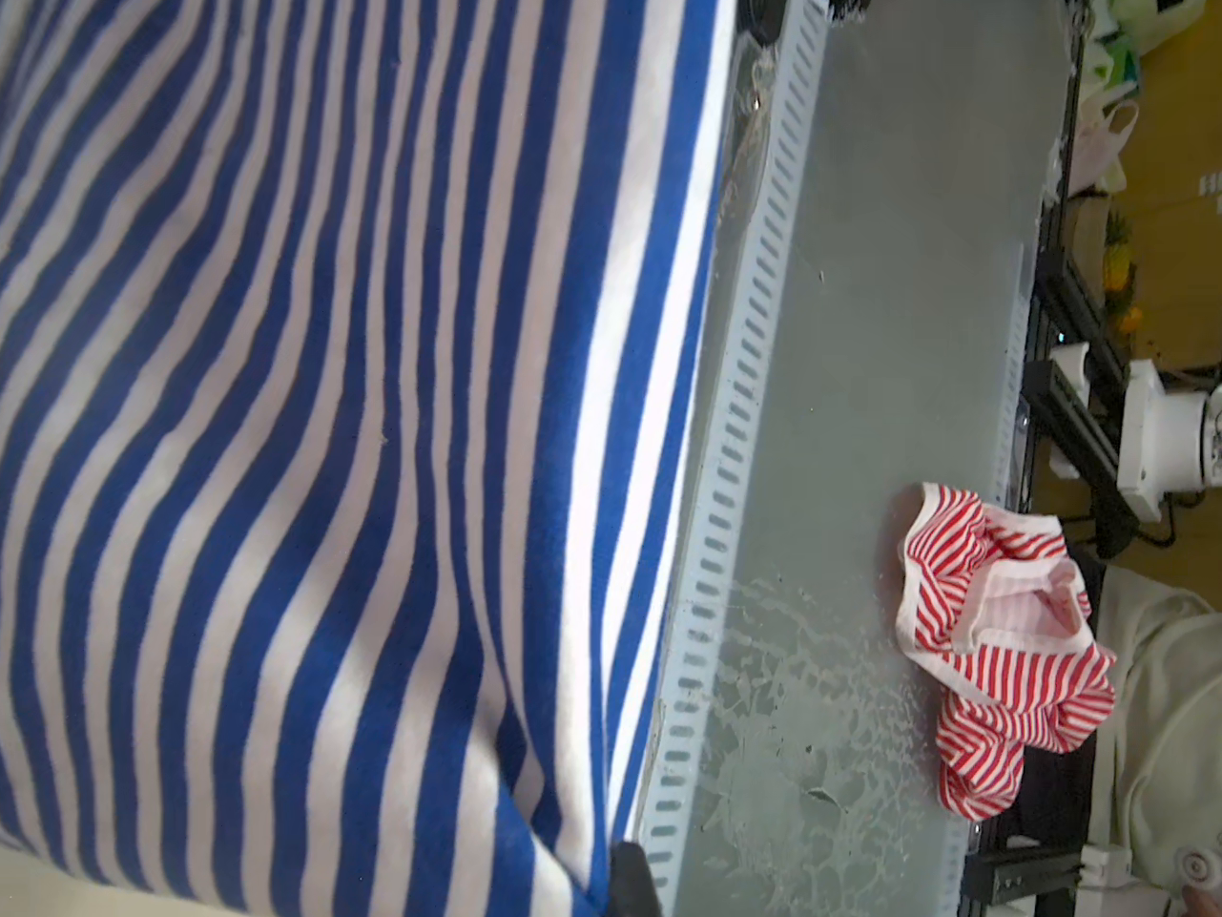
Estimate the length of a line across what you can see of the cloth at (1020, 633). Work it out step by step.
Real size ≈ 13.5 cm
Edge pixels: (915, 662), (1087, 616)
Size in pixels = √((1087 - 915)² + (662 - 616)²) = 178 px
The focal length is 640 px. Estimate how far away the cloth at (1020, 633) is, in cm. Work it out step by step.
Depth = focal length · real size / size in pixels = 640 · 13.5 / 178 = 48.5 cm
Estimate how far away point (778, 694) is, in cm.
36.2
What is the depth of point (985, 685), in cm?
46.9
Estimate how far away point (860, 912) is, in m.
0.434
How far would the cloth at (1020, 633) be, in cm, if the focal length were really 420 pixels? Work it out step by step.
Depth = focal length · real size / size in pixels = 420 · 13.5 / 178 = 31.9 cm
